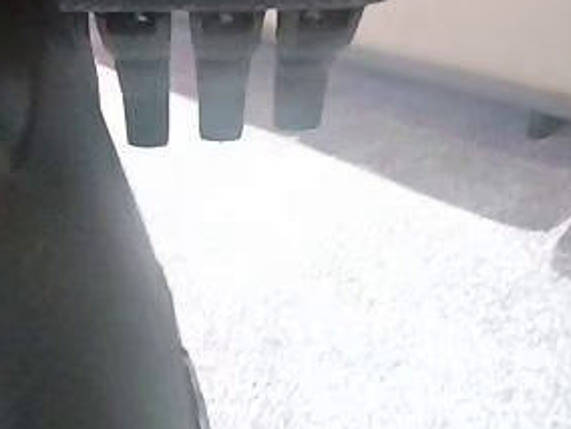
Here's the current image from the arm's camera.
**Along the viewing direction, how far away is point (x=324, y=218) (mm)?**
Maybe 680 millimeters.

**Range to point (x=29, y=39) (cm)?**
It's 5.6 centimeters away.

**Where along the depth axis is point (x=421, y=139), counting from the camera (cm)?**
77.6 centimeters or so.

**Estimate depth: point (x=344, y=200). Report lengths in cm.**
70.2 centimeters, roughly.

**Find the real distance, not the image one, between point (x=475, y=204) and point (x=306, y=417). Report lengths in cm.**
Roughly 30.6 centimeters.

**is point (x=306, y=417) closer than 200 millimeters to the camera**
No.

